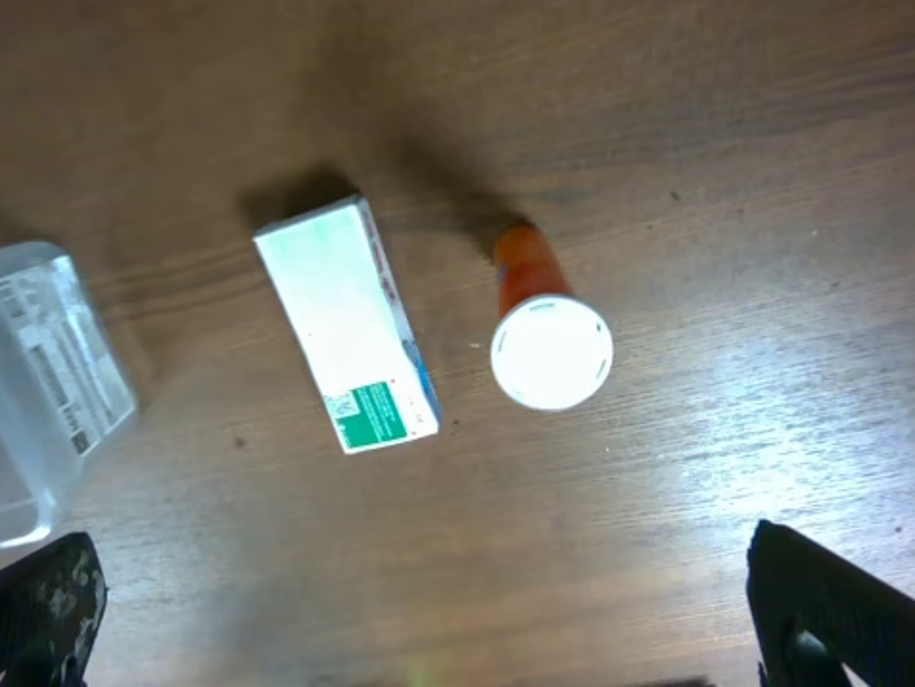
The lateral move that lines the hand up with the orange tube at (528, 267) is 4.6 cm right.
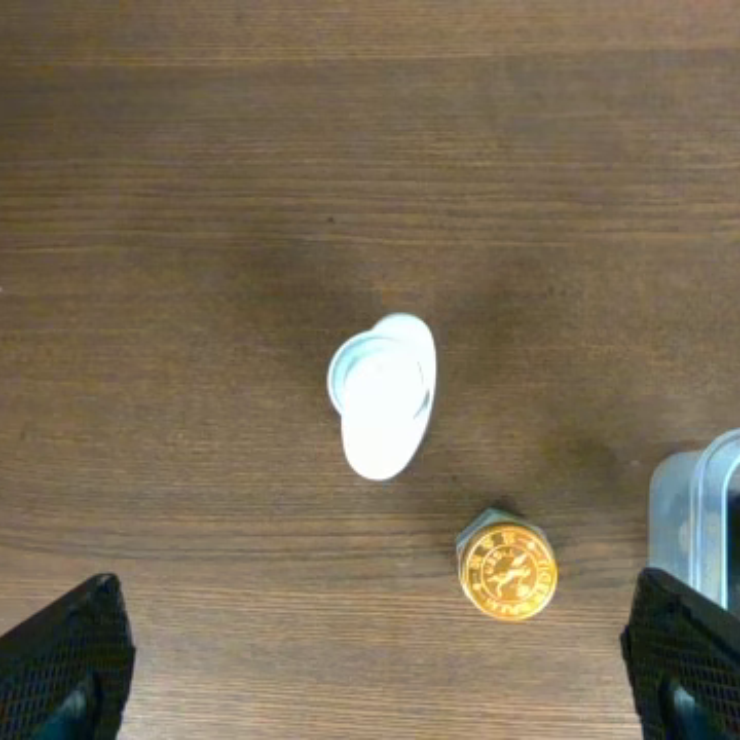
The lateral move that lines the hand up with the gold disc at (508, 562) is 5.2 cm right.
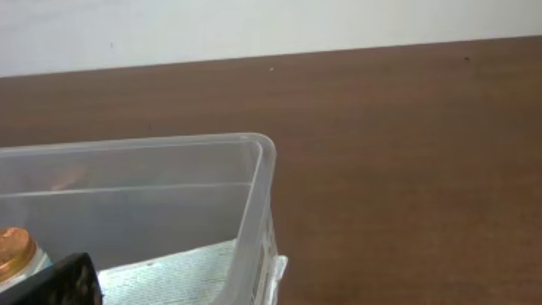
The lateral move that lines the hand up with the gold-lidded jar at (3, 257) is 19.0 cm left.
